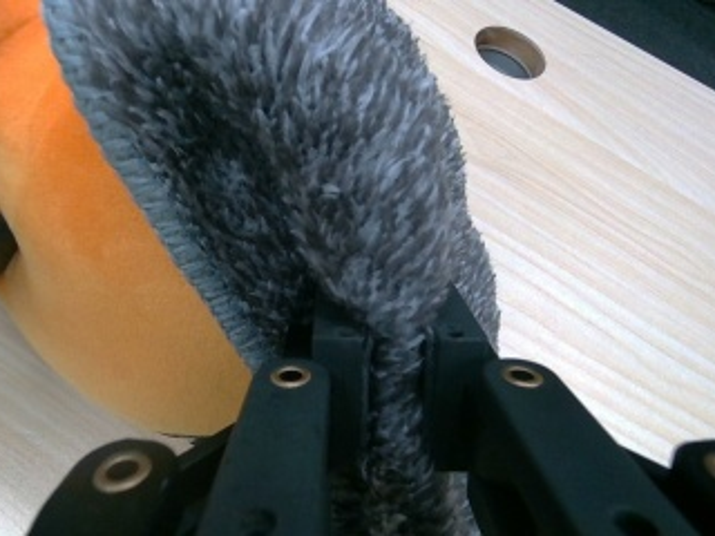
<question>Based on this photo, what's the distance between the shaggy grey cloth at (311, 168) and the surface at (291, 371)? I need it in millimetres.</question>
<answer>30 millimetres</answer>
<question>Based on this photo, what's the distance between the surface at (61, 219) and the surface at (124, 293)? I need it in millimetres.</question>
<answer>21 millimetres</answer>
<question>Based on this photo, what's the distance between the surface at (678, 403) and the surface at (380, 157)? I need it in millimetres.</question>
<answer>225 millimetres</answer>
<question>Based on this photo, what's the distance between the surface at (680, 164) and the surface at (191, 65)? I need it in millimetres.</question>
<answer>331 millimetres</answer>
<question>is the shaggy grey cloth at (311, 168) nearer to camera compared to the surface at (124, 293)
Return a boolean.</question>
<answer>true</answer>
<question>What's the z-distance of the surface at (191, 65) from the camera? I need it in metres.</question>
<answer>0.070 metres</answer>
